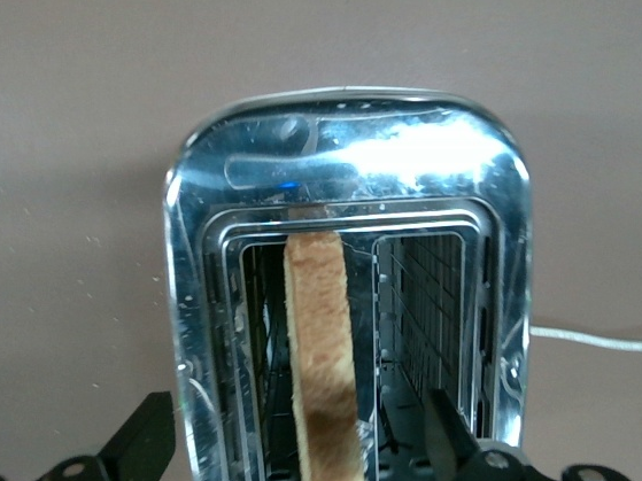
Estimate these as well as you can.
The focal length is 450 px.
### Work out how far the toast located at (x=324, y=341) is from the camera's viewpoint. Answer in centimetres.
15.9 centimeters

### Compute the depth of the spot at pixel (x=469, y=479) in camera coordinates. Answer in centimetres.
9.8 centimeters

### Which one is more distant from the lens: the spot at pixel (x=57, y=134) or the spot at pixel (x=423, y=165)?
the spot at pixel (x=57, y=134)

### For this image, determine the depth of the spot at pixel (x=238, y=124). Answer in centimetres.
16.6 centimeters

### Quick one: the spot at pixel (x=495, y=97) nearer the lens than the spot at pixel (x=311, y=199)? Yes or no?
no

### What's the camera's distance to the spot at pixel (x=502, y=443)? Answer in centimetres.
18.1 centimeters

